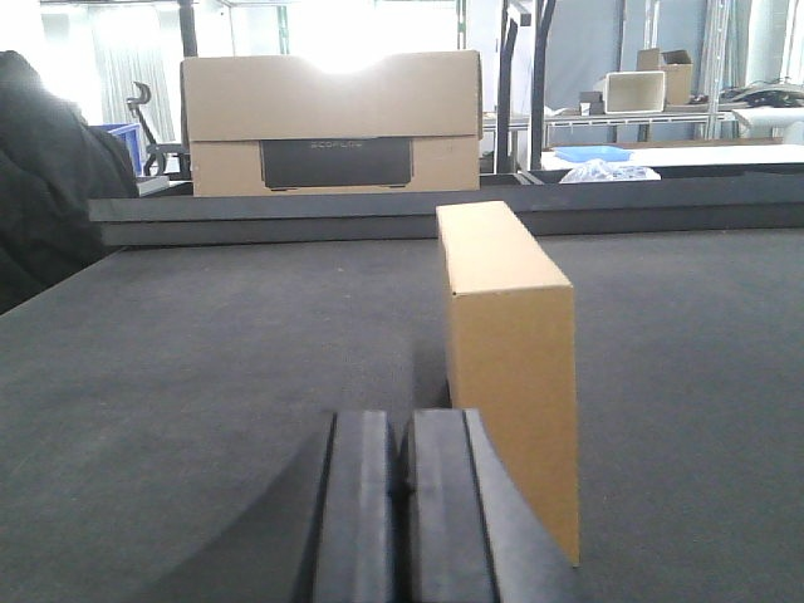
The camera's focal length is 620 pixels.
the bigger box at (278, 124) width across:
18.9 centimetres
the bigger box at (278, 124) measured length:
48.1 centimetres
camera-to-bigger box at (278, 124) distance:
102.5 centimetres
